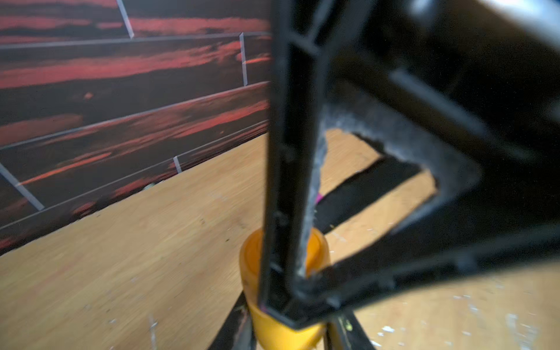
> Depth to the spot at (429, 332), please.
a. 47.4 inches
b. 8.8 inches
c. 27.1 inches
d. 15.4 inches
b
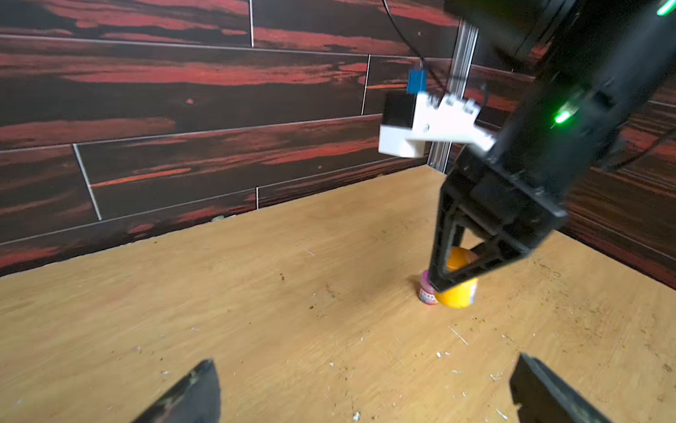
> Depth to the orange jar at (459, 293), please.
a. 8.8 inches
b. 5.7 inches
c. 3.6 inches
a
